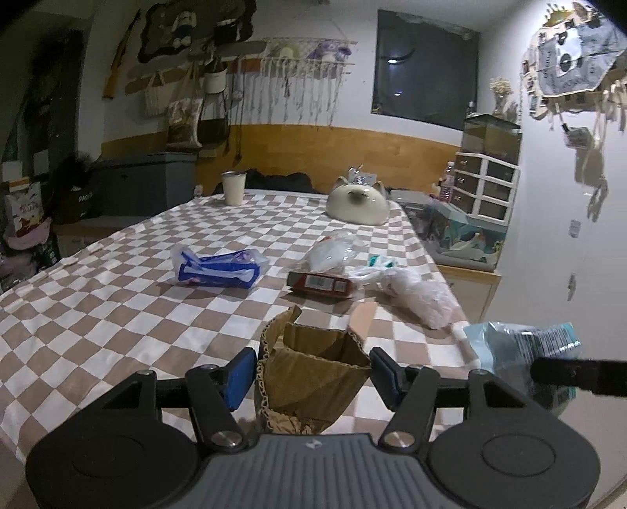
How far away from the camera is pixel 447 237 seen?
1243 mm

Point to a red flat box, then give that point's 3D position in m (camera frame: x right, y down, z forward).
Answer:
(319, 283), at (0.009, -0.002, 0.380)

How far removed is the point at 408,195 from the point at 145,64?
2.156m

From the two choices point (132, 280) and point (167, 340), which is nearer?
point (167, 340)

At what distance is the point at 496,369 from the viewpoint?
0.602 ft

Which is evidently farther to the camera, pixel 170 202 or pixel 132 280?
pixel 170 202

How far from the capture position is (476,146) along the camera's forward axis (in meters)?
1.105

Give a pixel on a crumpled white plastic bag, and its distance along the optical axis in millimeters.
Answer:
[415,292], 356 millimeters

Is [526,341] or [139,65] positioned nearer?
[526,341]

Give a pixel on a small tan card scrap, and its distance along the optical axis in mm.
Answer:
(362, 317), 344 mm

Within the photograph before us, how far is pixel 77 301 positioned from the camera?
0.326 metres

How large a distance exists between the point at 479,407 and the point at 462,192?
142.0 centimetres

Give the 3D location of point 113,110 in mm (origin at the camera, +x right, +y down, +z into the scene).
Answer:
(-1626, -1427, 1645)

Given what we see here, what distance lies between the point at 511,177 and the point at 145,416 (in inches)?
57.93

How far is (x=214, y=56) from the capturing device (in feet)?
4.616

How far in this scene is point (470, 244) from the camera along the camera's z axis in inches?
48.24

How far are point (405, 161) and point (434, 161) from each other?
184 mm

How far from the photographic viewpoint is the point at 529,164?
942 millimetres

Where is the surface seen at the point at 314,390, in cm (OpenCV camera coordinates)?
(0.0, 5.0, 13.4)

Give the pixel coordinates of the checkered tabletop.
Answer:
[98,305]

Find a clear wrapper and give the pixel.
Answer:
(333, 250)

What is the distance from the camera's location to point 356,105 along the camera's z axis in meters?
1.521
